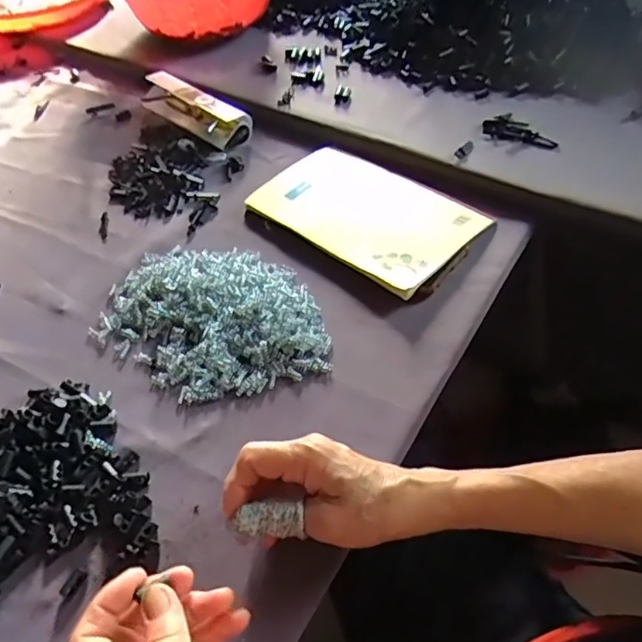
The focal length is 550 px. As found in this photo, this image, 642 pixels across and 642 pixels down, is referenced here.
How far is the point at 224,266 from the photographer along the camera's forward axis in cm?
49.8

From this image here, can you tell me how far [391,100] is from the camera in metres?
0.683

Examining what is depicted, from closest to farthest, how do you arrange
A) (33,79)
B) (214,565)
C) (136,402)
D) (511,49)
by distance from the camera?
(214,565)
(136,402)
(511,49)
(33,79)

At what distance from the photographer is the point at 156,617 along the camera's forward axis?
26.6cm

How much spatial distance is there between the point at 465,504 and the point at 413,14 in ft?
2.120

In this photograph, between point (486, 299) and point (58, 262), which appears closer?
point (486, 299)

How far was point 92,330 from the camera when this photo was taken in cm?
48.4

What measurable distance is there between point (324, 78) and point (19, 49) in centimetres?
49.3

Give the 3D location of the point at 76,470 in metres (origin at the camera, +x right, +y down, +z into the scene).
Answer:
(-0.175, 0.107, 0.390)

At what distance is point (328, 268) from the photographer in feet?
1.685

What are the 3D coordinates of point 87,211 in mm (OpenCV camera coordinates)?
(-247, -115, 597)

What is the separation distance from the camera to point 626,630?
1.135 feet

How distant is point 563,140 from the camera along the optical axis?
590 millimetres

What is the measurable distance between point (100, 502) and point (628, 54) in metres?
0.826

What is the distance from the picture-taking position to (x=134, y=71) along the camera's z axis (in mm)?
772

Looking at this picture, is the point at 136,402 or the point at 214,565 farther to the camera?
the point at 136,402

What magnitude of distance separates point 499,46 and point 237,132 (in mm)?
338

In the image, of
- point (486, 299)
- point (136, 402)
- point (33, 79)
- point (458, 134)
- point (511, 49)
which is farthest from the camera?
point (33, 79)

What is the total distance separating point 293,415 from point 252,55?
0.555 m

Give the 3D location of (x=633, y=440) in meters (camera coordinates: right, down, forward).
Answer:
(0.447, 0.171, 0.772)

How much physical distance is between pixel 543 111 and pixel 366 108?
7.80 inches

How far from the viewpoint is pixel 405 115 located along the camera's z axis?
66.7 centimetres

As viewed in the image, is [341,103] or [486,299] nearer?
[486,299]
